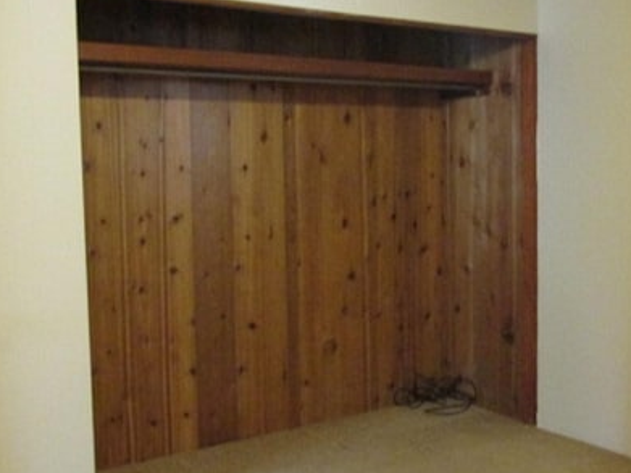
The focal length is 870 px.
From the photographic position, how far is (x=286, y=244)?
449cm

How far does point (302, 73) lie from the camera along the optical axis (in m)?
3.98

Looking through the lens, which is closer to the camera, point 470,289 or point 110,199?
point 110,199

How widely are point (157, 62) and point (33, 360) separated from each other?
4.13 feet

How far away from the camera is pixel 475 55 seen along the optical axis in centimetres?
461

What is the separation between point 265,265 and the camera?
4.44m

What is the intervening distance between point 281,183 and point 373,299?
2.79 feet

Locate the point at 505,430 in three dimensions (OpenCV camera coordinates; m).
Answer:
(0.97, 0.98, 4.36)

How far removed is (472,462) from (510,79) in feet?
6.29

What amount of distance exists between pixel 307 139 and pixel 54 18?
168cm

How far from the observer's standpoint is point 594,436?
4.10 metres

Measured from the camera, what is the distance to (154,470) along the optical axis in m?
3.98

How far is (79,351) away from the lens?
3.19 m

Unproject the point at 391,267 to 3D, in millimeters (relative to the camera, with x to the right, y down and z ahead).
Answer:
(421, 170, 4816)

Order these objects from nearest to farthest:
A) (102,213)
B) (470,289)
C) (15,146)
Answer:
1. (15,146)
2. (102,213)
3. (470,289)

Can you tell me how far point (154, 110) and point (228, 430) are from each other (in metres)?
1.59

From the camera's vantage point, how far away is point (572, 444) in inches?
162

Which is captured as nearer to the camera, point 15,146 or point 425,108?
point 15,146

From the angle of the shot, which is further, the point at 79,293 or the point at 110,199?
the point at 110,199

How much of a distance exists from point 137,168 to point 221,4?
964 millimetres

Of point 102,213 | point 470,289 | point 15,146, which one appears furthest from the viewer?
point 470,289

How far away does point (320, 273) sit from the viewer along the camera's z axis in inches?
181

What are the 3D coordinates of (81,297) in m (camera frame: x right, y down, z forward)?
(-0.83, 0.22, 3.19)
